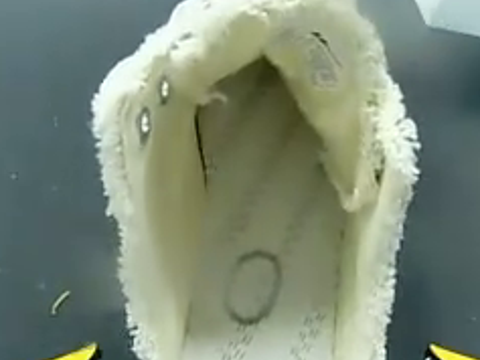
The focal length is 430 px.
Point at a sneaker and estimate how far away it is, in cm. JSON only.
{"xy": [256, 235], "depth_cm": 18.7}
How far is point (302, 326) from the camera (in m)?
0.174
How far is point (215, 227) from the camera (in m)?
0.186
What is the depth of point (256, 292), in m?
0.177
